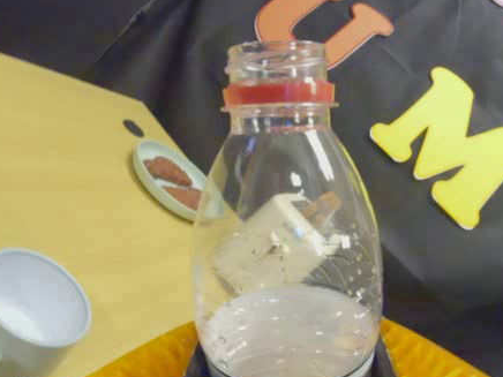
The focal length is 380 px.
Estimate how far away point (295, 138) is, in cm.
9.9
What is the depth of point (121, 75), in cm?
101.4
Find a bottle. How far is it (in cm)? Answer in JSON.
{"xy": [286, 254], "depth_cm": 9.4}
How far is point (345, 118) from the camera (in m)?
0.88
